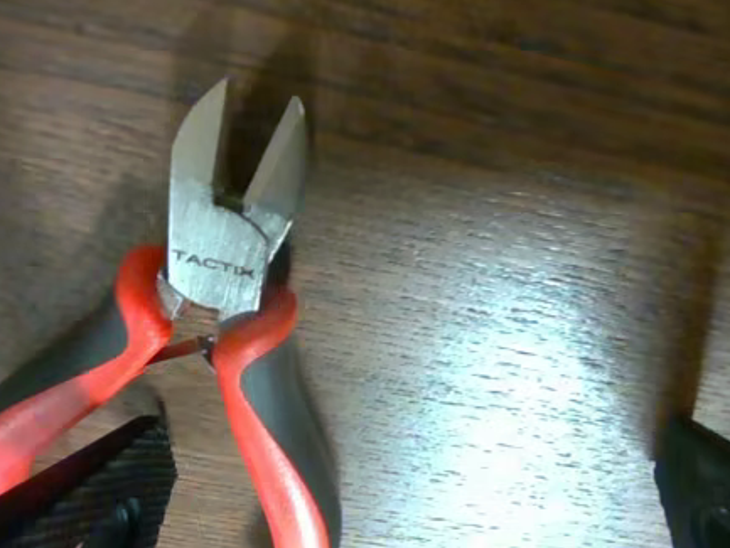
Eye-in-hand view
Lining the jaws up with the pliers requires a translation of 21 mm to the left and 46 mm up.
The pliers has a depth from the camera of 66 mm.
